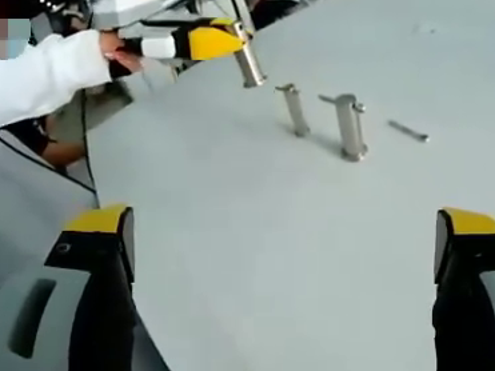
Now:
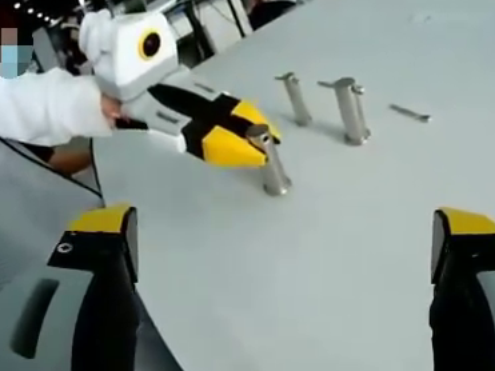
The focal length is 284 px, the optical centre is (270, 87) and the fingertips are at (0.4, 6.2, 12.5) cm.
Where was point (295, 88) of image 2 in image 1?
[295, 99]
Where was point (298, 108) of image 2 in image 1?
[296, 119]
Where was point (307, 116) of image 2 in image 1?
[305, 127]
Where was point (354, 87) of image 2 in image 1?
[355, 105]
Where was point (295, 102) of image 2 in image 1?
[294, 112]
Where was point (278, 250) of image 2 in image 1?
[273, 258]
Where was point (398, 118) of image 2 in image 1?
[396, 136]
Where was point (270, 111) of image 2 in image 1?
[268, 119]
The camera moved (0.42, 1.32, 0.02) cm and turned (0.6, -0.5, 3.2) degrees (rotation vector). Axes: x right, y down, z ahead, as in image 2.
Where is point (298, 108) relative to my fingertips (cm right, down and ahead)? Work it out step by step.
Same point in image 1: (296, 119)
Lens distortion: small
Without the rotation = (296, 119) rotated by (-0.6, 0.5, -3.2) degrees = (300, 120)
Parallax in y = 120 - 108 = 12 px
Pixels from centre = 120 - 87 = 33 px
Depth = (focal length * move down - pixels from centre * move ahead) / parallax = (284 * 1.32 - 33 * 0.02) / 12 = (374.88 - 0.66) / 12 = 374.22 / 12 = 31.2 cm
Right of the camera = (x - centre x) * depth / focal length = (298 - 270) * 31.2 / 284 = 3.1 cm
Down from the camera = (y - centre y) * depth / focal length = (108 - 87) * 31.2 / 284 = 2.3 cm
Offset = (right, down, depth) - fingertips = (3.1, 2.3, 31.2) - (0.4, 6.2, 12.5) = (2.7, -3.9, 18.7) cm
Between the fingers? no
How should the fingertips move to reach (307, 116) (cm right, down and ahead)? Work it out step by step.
Same point in image 1: (305, 127)
Lens distortion: small
Without the rotation = (305, 127) rotated by (-0.6, 0.5, -3.2) degrees = (310, 128)
Parallax in y = 128 - 116 = 12 px
Pixels from centre = 128 - 87 = 41 px
Depth = (focal length * move down - pixels from centre * move ahead) / parallax = (284 * 1.32 - 41 * 0.02) / 12 = (374.88 - 0.82) / 12 = 374.06 / 12 = 31.2 cm
Right of the camera = (x - centre x) * depth / focal length = (307 - 270) * 31.2 / 284 = 4.1 cm
Down from the camera = (y - centre y) * depth / focal length = (116 - 87) * 31.2 / 284 = 3.2 cm
Offset = (right, down, depth) - fingertips = (4.1, 3.2, 31.2) - (0.4, 6.2, 12.5) = (3.7, -3.0, 18.7) cm
Between the fingers? no
